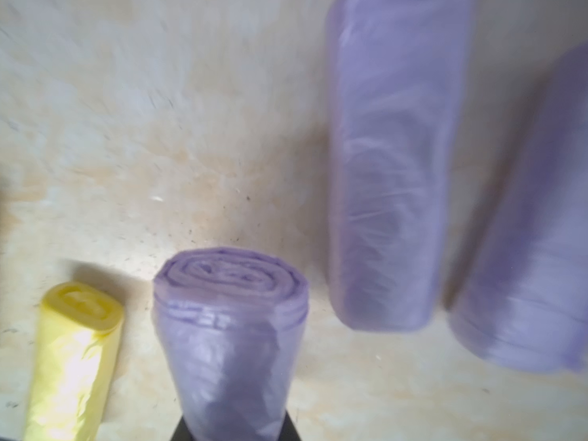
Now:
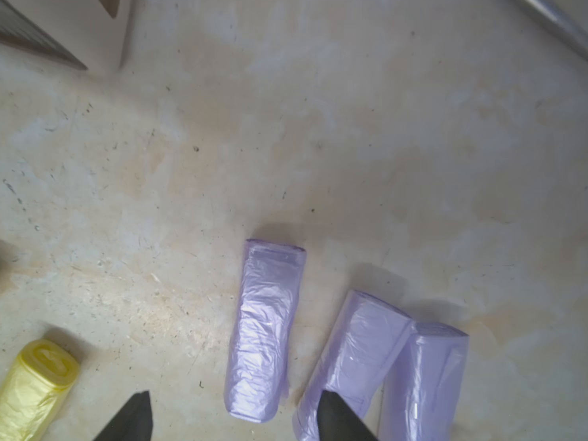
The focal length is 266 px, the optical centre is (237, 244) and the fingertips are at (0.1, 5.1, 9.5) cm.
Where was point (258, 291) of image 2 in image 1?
[375, 99]
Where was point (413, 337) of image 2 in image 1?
out of view
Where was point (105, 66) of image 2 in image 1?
out of view
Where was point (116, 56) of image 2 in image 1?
out of view
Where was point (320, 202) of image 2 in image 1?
out of view
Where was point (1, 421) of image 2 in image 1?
[48, 385]
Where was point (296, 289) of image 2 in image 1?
[457, 69]
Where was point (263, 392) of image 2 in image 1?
[409, 283]
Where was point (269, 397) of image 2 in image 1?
[420, 289]
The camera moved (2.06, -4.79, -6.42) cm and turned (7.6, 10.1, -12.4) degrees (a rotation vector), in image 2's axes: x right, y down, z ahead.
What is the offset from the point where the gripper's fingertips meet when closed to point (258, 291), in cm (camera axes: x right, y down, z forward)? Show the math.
Match in image 1: (375, 99)
Lens distortion: small
Without the rotation = (375, 99) rotated by (-7.6, -10.1, 12.4) degrees = (335, 174)
Parallax in y = 174 - 291 = -117 px
Pixels from centre = 174 - 244 = -70 px
Depth = (focal length · move down - pixels from centre · move ahead) / parallax = (266 · (-4.79) - (-70) · (-6.42)) / (-117) = (-1274.14 - 449.4) / (-117) = -1723.54 / (-117) = 14.7 cm
Right of the camera ≈ 1.2 cm
Down from the camera ≈ 2.4 cm
From the fingertips = (right, down, depth) - fingertips = (1.2, 2.4, 14.7) - (0.1, 5.1, 9.5) = (1.1, -2.7, 5.2) cm
Between the fingers? no
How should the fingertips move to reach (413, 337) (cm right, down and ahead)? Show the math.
Match in image 1: out of view, so can't triangulate
Depth by eye ≈ 16.1 cm
Right of the camera ≈ 10.7 cm
Down from the camera ≈ 5.2 cm
From the fingertips = (right, down, depth) - fingertips = (10.7, 5.2, 16.1) - (0.1, 5.1, 9.5) = (10.6, 0.1, 6.6) cm
Between the fingers? no
